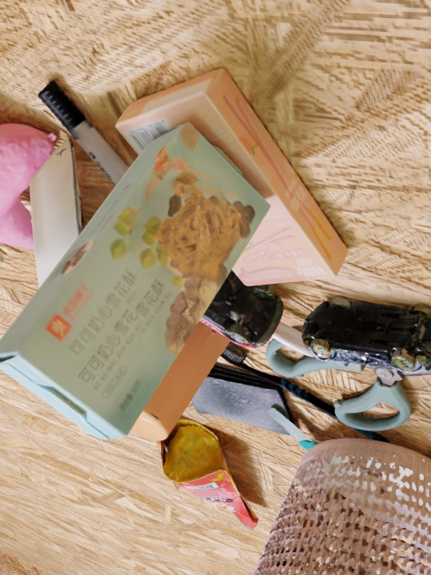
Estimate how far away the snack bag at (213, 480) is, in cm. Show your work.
Endpoints: (159, 442), (255, 526)
True span: about 16.1 cm
Span in the image = sqrt((255 - 159)^2 + (526 - 442)^2) = 128 px
Focal length: about 750 px
Depth = focal length * true span / span in the image = 750 * 16.1 / 128 = 94.3 cm
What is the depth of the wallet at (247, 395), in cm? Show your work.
Endpoints: (195, 393), (291, 417)
True span: about 10.1 cm
Span in the image = sqrt((291 - 195)^2 + (417 - 393)^2) = 99 px
Depth = focal length * true span / span in the image = 750 * 10.1 / 99 = 76.5 cm
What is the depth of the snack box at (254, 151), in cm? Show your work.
Endpoints: (164, 89), (295, 281)
True span: about 15.3 cm
Span in the image = sqrt((295 - 164)^2 + (281 - 89)^2) = 232 px
Depth = focal length * true span / span in the image = 750 * 15.3 / 232 = 49.5 cm
